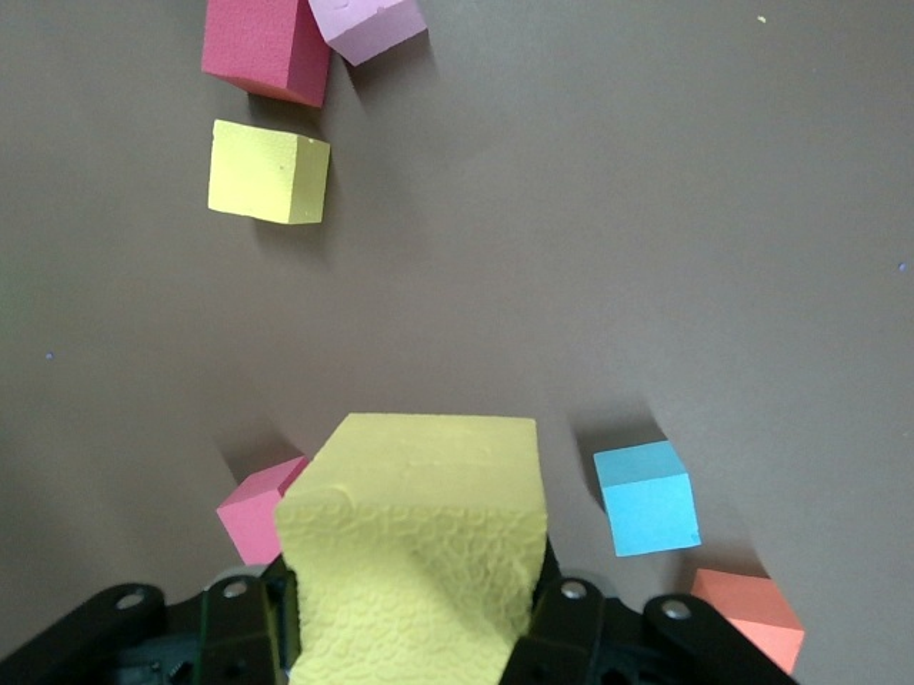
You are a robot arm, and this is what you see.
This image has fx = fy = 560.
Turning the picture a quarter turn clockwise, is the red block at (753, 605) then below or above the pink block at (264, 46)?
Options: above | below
below
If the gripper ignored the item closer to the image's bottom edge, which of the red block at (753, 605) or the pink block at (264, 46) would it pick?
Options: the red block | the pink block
the pink block
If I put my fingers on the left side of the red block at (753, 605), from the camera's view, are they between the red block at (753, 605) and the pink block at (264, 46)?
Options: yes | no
yes
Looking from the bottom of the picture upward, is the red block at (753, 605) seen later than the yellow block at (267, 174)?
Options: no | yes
no
